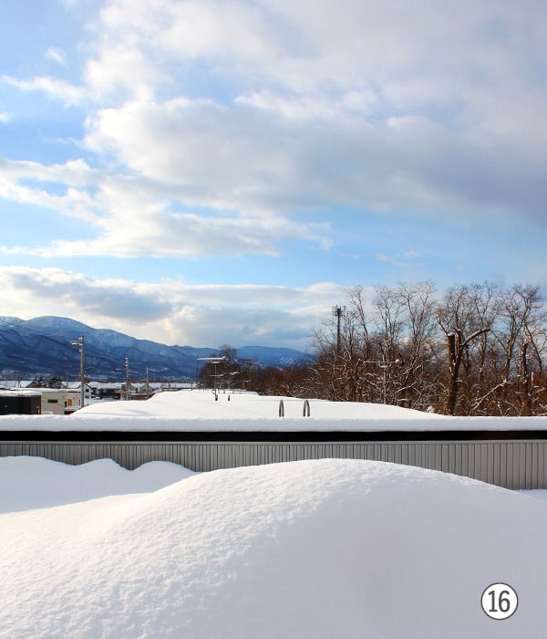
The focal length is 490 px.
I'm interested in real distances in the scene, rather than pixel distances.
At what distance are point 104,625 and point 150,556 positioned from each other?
1.92 feet

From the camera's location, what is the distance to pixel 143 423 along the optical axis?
8.96 m

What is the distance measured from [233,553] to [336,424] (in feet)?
19.1

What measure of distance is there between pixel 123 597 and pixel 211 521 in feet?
2.80

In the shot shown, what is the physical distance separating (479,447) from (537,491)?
1275 millimetres

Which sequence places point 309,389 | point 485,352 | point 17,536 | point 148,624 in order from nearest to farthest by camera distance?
point 148,624
point 17,536
point 485,352
point 309,389

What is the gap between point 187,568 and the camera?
3.32 m

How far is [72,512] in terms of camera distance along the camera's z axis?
17.2ft

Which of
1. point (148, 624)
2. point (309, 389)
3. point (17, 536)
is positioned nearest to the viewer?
point (148, 624)

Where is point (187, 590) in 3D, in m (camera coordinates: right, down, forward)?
(-0.56, 1.76, 3.15)

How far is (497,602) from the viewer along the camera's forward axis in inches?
129

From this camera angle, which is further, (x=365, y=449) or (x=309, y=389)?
(x=309, y=389)

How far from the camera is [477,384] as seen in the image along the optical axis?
2745cm

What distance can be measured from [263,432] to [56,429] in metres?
3.78

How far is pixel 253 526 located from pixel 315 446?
17.8ft

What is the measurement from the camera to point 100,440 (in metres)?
8.88

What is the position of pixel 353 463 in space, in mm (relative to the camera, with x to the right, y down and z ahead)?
(772, 1390, 4695)

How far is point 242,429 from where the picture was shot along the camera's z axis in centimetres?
895

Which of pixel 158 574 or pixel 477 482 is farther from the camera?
pixel 477 482

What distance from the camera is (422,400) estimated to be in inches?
1221

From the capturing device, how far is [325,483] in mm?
4176

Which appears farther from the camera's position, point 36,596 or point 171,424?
point 171,424

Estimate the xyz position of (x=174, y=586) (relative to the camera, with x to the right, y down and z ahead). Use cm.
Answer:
(-65, 174, 317)
